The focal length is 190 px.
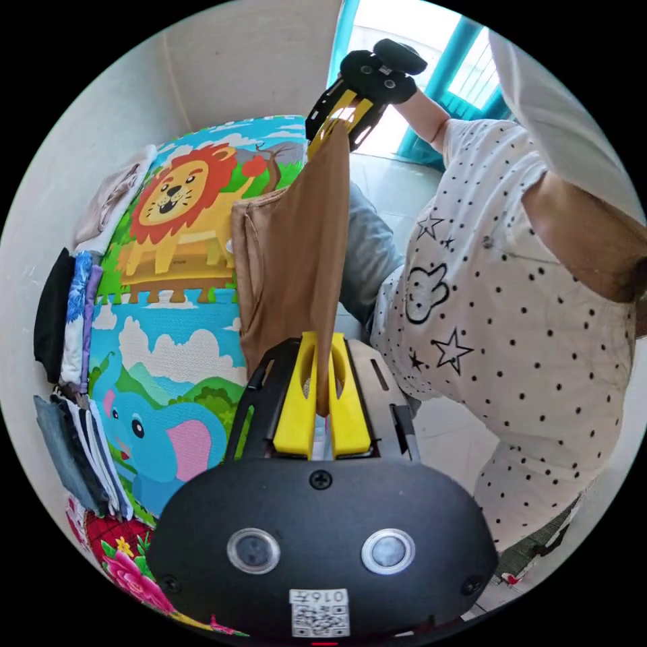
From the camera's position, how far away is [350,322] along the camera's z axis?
1.039 meters

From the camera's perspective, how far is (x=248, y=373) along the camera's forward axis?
33.5 centimetres

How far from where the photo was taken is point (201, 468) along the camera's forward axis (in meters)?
0.300

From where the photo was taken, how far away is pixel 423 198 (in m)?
1.296

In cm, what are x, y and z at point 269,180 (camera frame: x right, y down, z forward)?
(-14.1, -38.1, 38.9)

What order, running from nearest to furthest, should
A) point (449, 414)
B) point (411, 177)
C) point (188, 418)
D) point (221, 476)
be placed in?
point (221, 476)
point (188, 418)
point (449, 414)
point (411, 177)

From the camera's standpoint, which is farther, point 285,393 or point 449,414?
point 449,414

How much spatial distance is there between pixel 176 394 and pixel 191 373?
68mm

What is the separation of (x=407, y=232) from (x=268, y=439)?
152.7cm

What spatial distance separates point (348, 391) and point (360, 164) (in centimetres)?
196.3

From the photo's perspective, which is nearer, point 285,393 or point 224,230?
point 285,393

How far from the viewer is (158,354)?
325mm

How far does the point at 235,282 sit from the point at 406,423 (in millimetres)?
389

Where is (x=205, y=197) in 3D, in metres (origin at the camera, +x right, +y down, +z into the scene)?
(-0.319, -0.351, 0.374)

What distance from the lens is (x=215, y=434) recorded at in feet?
1.038

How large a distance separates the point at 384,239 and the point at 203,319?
1.686 ft

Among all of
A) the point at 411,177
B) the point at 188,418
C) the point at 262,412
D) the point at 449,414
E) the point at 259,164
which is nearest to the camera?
the point at 262,412

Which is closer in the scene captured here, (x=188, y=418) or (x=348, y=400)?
(x=348, y=400)

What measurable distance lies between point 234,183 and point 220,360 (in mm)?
453

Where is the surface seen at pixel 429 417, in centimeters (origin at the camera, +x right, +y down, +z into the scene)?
(71.0, 59.5, 109.6)

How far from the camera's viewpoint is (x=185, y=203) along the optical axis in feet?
1.210

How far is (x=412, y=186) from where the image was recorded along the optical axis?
1.308 metres

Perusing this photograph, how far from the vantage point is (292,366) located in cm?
9.3
